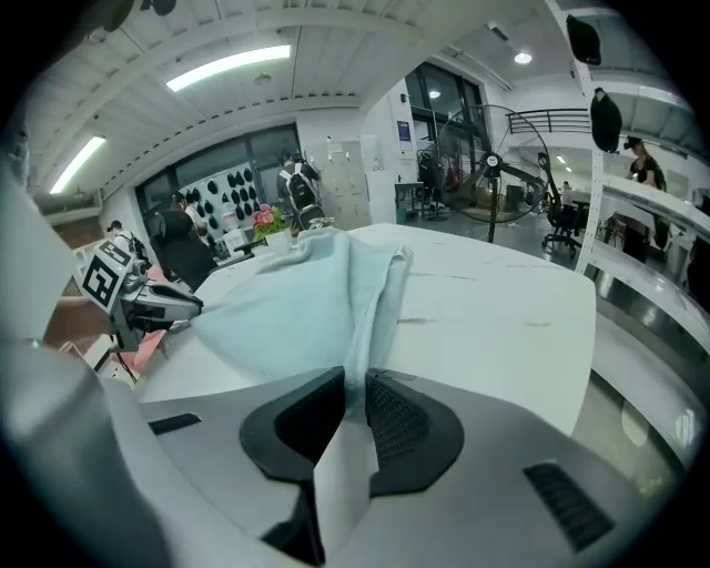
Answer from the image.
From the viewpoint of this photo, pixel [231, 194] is 246.9 cm away.
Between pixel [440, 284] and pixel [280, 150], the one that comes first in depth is pixel [440, 284].
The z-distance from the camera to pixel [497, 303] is 16.3 cm.
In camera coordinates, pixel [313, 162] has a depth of 220.3 cm.
